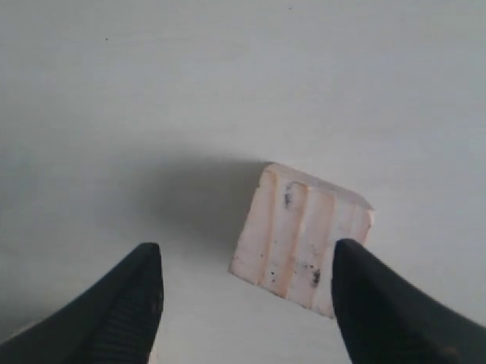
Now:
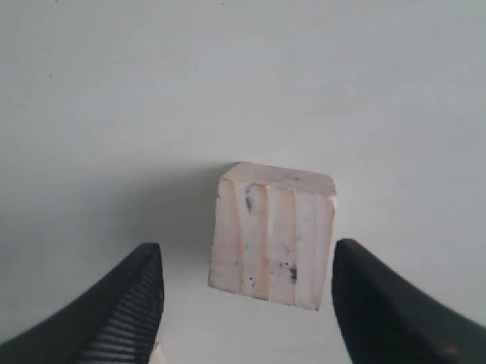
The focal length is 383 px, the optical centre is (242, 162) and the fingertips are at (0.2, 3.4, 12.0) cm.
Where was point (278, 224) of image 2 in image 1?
[311, 226]
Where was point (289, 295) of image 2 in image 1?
[307, 298]
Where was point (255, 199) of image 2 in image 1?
[294, 196]
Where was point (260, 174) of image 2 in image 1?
[300, 177]
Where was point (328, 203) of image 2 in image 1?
[365, 216]
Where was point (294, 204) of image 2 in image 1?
[332, 210]
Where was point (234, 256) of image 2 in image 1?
[261, 248]
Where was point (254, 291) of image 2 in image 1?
[273, 287]
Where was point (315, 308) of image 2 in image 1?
[330, 315]
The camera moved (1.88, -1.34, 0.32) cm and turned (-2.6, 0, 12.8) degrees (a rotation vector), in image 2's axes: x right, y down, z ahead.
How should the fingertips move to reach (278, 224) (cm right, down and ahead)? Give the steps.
Same point in image 1: (311, 226)
Lens distortion: small
With the camera's turn undone = (311, 226) rotated by (2.6, 0, -12.8) degrees = (321, 192)
Shift in x = 321 - 278 = 43 px
Pixels from centre = 321 - 242 = 79 px
Depth = (focal length * move right - pixels from centre * move ahead) / shift = (383 * 1.88 - 79 * 0.32) / 43 = (720.04 - 25.28) / 43 = 694.76 / 43 = 16.2 cm
Right of the camera = (x - centre x) * depth / focal length = (278 - 242) * 16.2 / 383 = 1.5 cm
Down from the camera = (y - centre y) * depth / focal length = (224 - 162) * 16.2 / 383 = 2.6 cm
Offset = (right, down, depth) - fingertips = (1.5, 2.6, 16.2) - (0.2, 3.4, 12.0) = (1.3, -0.8, 4.2) cm
Would the fingertips close on that exact spot? no
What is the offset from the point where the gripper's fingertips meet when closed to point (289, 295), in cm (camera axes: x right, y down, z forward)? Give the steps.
Same point in image 1: (307, 298)
Lens distortion: small
With the camera's turn undone = (307, 298) rotated by (2.6, 0, -12.8) degrees = (332, 261)
Shift in x = 332 - 289 = 43 px
Pixels from centre = 332 - 242 = 90 px
Depth = (focal length * move right - pixels from centre * move ahead) / shift = (383 * 1.88 - 90 * 0.32) / 43 = (720.04 - 28.8) / 43 = 691.24 / 43 = 16.1 cm
Right of the camera = (x - centre x) * depth / focal length = (289 - 242) * 16.1 / 383 = 2.0 cm
Down from the camera = (y - centre y) * depth / focal length = (295 - 162) * 16.1 / 383 = 5.6 cm
Offset = (right, down, depth) - fingertips = (2.0, 5.6, 16.1) - (0.2, 3.4, 12.0) = (1.8, 2.2, 4.1) cm
Would the fingertips close on that exact spot? no
